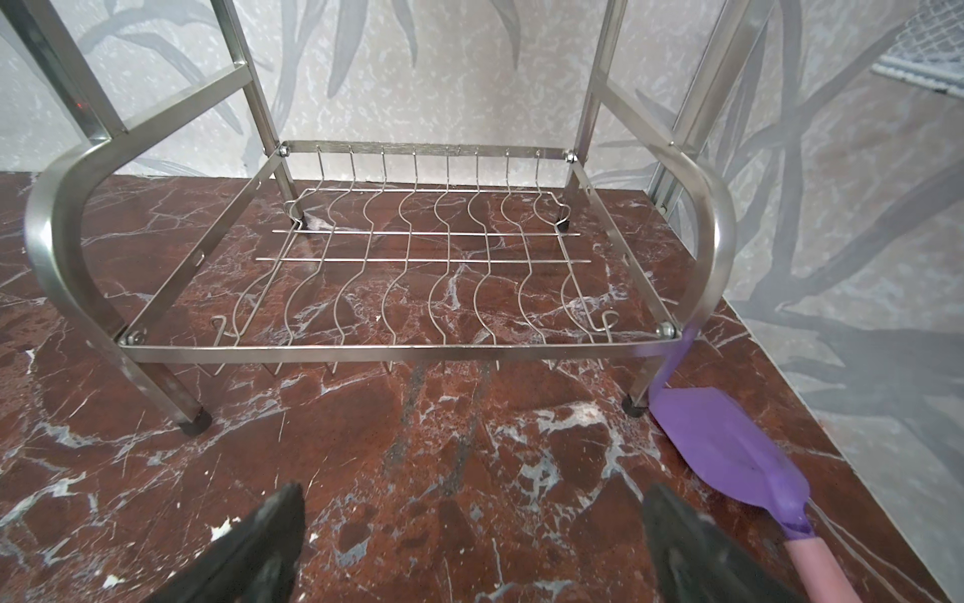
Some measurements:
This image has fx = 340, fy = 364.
TCP to the pink handle @ [811, 556], side/vertical/depth components (mm)?
177 mm to the right, 97 mm down, 37 mm forward
Report the distance the purple spatula @ [718, 438] lies ahead of the fingertips along the gripper's heading. Answer in mm.
99 mm
What's the approach distance from the fingertips to the dish rack @ [520, 218] (mm)?
362 mm
For alignment with the dish rack @ [520, 218], is a rightward move of the end effector required? (yes/no)
yes
lateral offset of the purple spatula @ [718, 438] from the gripper fingers (mm)?
167 mm to the right
